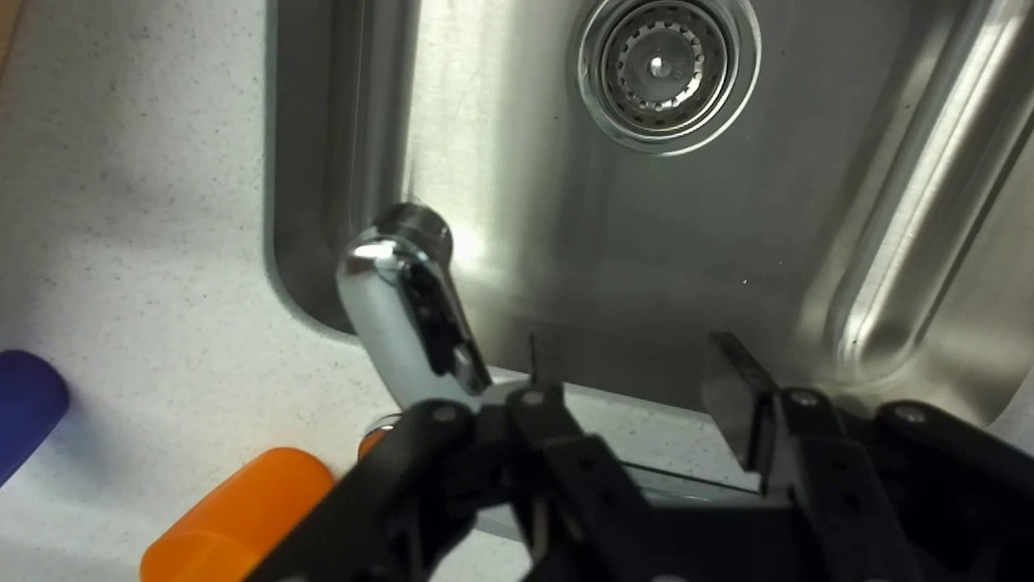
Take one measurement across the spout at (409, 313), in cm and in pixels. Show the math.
Actual span: about 2.6 cm
Edge pixels: (355, 330), (458, 298)
Span in the image = sqrt((458 - 355)^2 + (330 - 298)^2) = 108 px
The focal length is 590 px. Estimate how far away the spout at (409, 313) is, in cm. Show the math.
Distance from the camera = focal length * actual span / span in the image = 590 * 2.6 / 108 = 14.2 cm
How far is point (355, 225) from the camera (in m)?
0.41
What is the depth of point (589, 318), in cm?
43.6
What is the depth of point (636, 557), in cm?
7.4
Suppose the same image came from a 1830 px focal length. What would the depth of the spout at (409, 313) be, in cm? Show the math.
Distance from the camera = focal length * actual span / span in the image = 1830 * 2.6 / 108 = 44.1 cm
